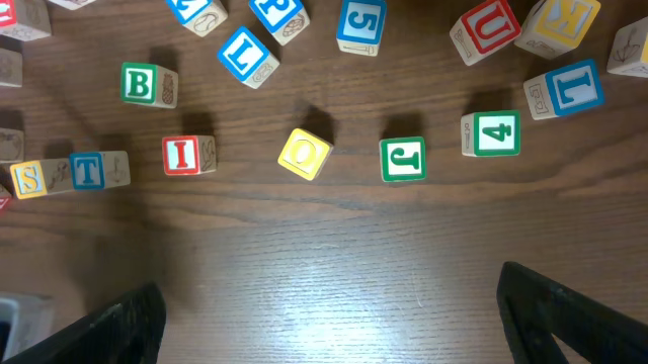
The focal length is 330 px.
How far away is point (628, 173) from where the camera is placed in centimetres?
23.7

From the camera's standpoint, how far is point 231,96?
272mm

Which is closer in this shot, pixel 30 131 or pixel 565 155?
pixel 565 155

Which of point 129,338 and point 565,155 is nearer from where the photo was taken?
point 129,338

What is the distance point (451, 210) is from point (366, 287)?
0.094 m

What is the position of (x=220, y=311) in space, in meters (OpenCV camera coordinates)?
(-0.091, 0.119, 0.295)

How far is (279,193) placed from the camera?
0.275 meters

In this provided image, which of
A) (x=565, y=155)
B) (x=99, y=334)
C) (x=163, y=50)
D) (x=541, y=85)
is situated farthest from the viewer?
(x=163, y=50)

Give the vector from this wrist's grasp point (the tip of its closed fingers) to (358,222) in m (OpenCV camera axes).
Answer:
(0.031, 0.000, 0.174)

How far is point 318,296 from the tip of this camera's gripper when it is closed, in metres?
0.197

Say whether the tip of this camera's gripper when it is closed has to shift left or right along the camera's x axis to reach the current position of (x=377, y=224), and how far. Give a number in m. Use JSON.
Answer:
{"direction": "right", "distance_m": 0.046}

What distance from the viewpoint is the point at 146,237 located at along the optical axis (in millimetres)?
297

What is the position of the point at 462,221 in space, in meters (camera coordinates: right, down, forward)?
(0.111, 0.033, 0.257)

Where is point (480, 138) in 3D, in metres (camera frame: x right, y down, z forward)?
(0.107, -0.029, 0.220)

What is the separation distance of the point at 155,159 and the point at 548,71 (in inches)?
12.64

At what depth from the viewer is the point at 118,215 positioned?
0.299m

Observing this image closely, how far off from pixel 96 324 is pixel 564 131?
29.2cm

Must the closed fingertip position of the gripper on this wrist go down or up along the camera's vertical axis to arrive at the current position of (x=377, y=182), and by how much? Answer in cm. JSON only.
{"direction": "up", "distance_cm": 3.3}

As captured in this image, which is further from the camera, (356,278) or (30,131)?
(30,131)

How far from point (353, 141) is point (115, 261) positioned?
247mm

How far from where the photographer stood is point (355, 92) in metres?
0.258

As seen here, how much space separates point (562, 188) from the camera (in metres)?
0.244

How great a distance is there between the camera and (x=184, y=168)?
25.2 centimetres

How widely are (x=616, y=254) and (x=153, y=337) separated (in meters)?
0.309

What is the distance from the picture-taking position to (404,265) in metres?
0.267

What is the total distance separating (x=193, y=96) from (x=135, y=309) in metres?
0.229

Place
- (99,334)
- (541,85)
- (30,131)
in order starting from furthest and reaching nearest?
(30,131) > (541,85) > (99,334)
